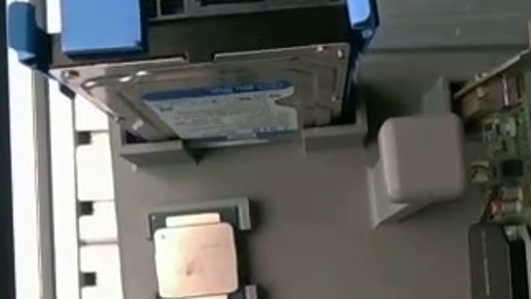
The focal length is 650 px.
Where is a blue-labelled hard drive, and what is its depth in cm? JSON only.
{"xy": [208, 68], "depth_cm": 22.5}
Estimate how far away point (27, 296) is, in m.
0.364
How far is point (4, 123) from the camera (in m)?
1.225
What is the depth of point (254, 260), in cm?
36.0
